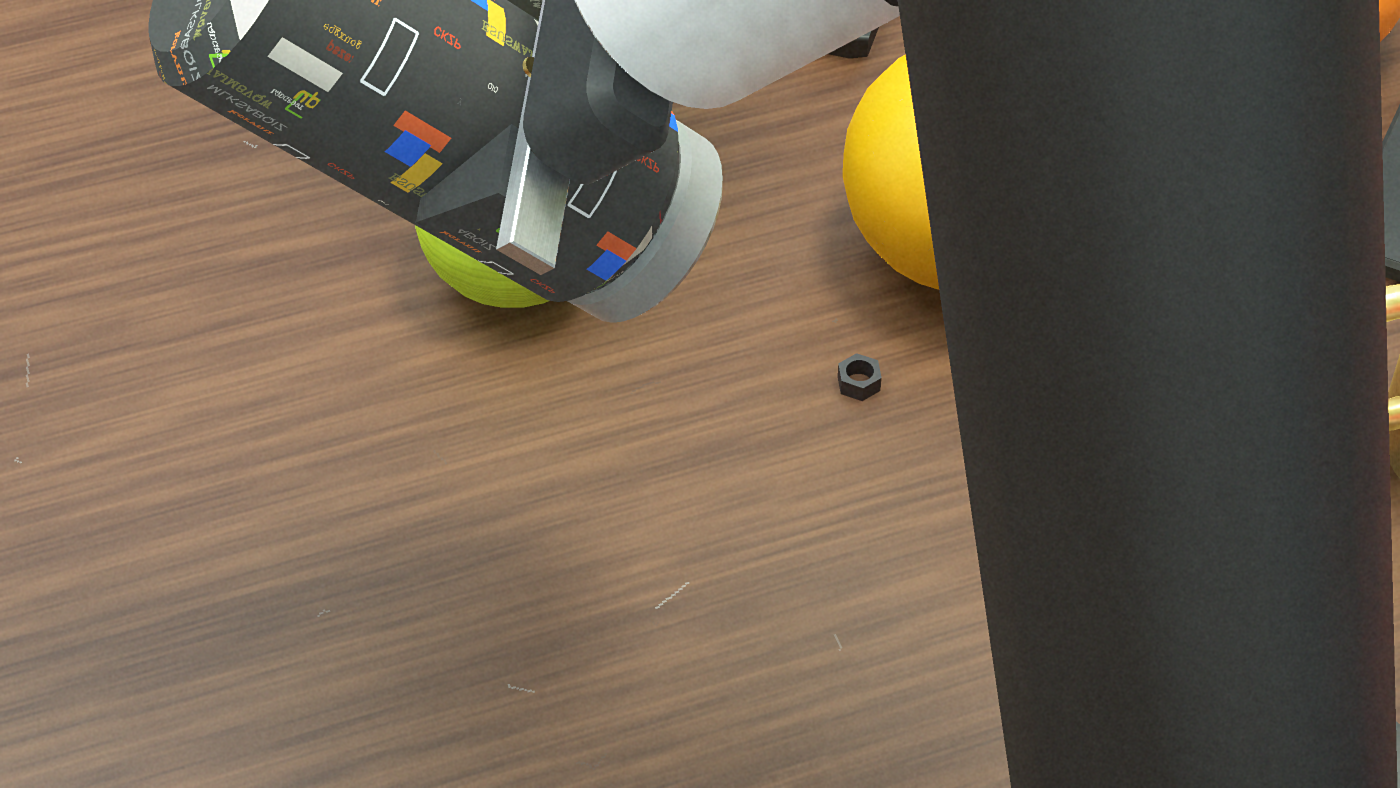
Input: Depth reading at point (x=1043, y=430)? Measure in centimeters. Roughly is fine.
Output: 45
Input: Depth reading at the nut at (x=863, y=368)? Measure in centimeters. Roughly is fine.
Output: 86
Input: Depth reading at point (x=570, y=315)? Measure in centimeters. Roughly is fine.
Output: 88
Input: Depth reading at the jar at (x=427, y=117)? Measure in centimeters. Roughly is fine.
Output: 65
